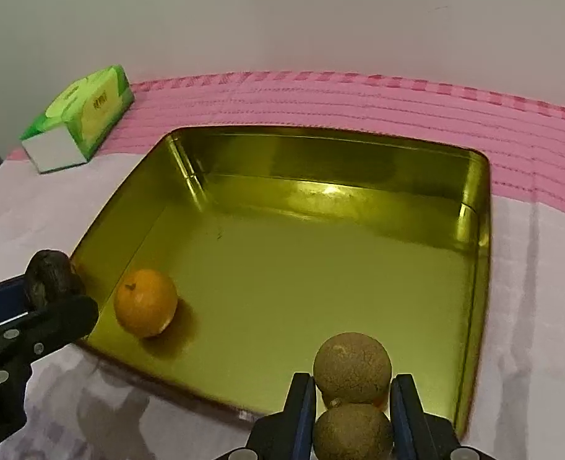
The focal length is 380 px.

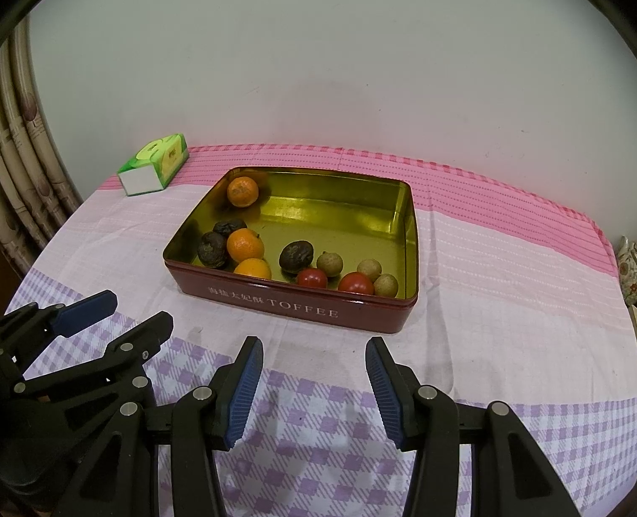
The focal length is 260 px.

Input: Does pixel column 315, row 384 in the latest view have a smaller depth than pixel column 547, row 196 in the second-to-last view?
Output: Yes
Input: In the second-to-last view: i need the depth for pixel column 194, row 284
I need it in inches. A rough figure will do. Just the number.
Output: 10
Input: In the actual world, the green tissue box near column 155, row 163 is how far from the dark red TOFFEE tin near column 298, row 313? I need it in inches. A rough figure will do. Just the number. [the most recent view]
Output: 15
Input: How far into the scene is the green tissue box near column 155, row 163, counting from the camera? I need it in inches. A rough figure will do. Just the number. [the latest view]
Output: 14
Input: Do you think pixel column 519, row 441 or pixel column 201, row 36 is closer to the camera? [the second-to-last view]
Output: pixel column 519, row 441
